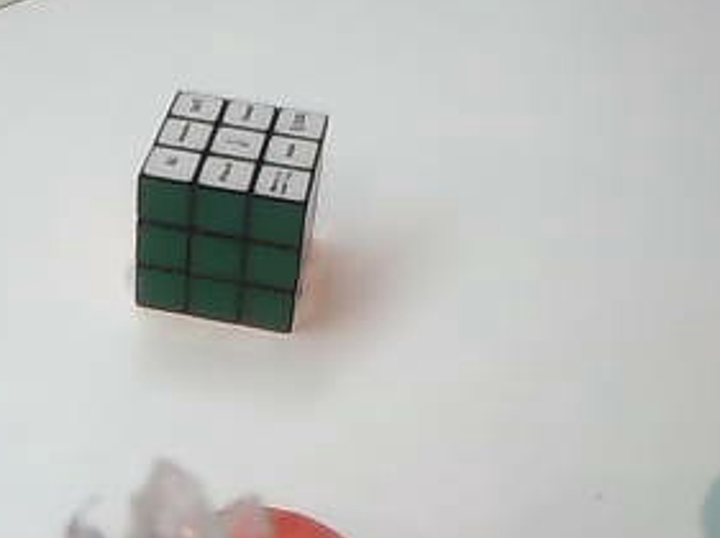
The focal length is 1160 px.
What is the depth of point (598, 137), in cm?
52.7
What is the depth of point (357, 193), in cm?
47.9
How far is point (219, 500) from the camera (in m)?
0.346
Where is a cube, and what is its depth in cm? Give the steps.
Pixel: (231, 162)
Edges: (206, 316), (242, 101)
Apparent span = √((242 - 206)² + (316 - 101)²) = 218 px
True span ≈ 7.8 cm
Distance = focal length · true span / apparent span = 1160 · 7.8 / 218 = 41.5 cm
